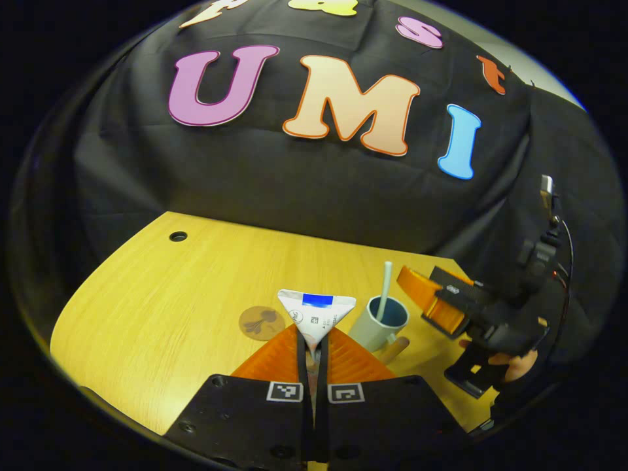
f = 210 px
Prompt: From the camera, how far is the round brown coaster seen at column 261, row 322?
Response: 0.348 meters

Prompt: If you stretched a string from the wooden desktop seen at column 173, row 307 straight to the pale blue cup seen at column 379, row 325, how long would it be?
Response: 0.372 meters

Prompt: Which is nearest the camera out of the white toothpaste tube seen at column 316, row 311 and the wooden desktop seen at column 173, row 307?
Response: The white toothpaste tube

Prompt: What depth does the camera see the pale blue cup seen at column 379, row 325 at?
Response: 0.281 meters

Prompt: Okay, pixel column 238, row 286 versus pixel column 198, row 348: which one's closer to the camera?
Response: Pixel column 198, row 348

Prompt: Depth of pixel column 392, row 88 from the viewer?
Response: 0.414 meters

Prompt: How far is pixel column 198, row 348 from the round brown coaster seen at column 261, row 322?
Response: 0.133 meters

